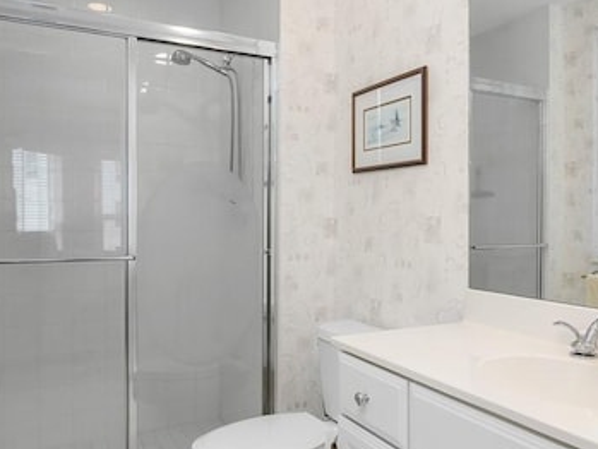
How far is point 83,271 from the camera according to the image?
7.37 ft

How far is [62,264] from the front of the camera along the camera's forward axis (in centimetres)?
222

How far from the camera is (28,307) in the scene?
7.26 ft

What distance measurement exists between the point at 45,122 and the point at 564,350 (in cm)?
198

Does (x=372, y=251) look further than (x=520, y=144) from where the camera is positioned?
Yes

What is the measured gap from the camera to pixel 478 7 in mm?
1657

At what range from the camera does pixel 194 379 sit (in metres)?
2.46

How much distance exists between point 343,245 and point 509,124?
1.01m

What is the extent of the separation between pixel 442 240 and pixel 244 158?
1.03 m

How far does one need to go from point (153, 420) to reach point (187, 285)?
1.94 ft

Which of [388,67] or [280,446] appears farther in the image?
[388,67]

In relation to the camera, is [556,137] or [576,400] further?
[556,137]

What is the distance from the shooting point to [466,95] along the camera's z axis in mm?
1698

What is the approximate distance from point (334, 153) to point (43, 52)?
1.22 metres

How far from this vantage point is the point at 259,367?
244cm

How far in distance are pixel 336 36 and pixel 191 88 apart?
69 cm

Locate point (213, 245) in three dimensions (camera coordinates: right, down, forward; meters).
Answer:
(-0.37, 0.10, 2.47)

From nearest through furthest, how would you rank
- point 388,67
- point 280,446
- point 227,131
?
point 280,446 < point 388,67 < point 227,131

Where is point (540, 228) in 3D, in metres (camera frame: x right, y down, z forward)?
(0.69, 0.01, 1.49)

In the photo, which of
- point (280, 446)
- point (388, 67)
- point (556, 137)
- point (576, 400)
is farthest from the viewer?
point (388, 67)

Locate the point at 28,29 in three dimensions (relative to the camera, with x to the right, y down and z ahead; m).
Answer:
(-1.00, -0.72, 2.14)

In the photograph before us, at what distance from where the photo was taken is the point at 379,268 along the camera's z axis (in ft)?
7.01

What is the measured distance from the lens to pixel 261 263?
2451 mm
